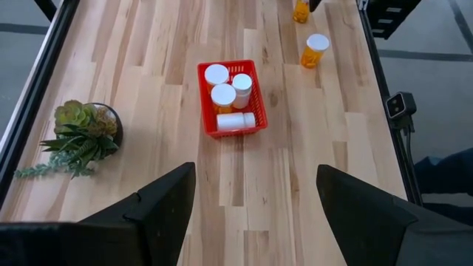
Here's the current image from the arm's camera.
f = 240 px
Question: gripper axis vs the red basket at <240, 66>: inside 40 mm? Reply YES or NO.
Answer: YES.

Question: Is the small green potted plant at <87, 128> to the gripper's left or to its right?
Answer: Left.

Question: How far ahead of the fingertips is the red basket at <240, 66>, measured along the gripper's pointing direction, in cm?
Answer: 40.5 cm.

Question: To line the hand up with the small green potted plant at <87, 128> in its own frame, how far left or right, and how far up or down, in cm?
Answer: 23.5 cm to the left, 5.6 cm down.

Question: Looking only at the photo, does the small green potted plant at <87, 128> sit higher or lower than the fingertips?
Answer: Higher.

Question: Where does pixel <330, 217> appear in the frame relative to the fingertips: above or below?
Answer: Below.

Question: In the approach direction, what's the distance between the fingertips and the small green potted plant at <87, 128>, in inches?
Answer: 9.4 in.

